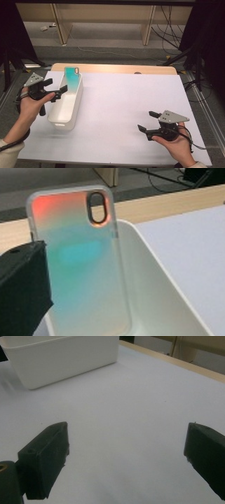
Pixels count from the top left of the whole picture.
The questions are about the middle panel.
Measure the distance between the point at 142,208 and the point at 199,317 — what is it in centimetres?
34.4

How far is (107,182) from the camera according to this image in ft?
6.144

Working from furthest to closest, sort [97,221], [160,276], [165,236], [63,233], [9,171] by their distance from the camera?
1. [9,171]
2. [165,236]
3. [97,221]
4. [63,233]
5. [160,276]

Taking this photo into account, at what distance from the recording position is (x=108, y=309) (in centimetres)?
27.3

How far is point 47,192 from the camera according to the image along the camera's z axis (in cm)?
22.7

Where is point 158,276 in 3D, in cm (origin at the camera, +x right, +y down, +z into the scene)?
(3.8, 2.0, 21.9)

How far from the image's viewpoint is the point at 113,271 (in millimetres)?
268

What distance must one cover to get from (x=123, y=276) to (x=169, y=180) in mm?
1793

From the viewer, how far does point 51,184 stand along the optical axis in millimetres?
1870

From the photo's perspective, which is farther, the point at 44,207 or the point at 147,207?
the point at 147,207

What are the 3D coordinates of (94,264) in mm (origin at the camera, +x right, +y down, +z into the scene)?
(-15, 11, 258)

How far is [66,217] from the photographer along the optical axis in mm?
236

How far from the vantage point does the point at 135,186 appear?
6.103 ft

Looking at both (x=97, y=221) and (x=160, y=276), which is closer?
(x=160, y=276)

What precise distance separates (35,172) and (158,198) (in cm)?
166.4

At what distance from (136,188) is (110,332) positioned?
1.655 meters

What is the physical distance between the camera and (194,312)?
0.593ft
